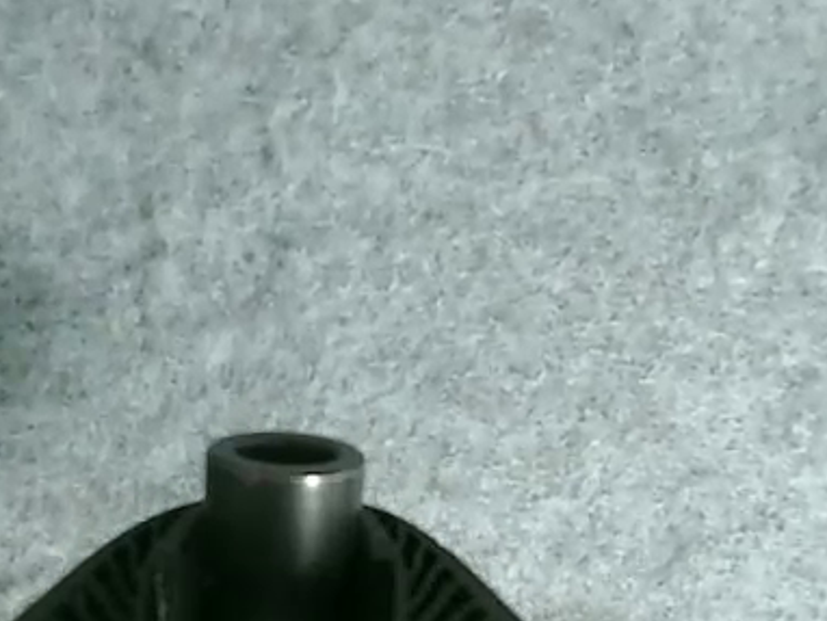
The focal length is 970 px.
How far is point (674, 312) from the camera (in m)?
0.217
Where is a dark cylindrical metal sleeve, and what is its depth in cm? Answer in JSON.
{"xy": [276, 537], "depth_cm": 11.4}
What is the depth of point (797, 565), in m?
0.222
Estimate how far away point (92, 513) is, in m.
0.190
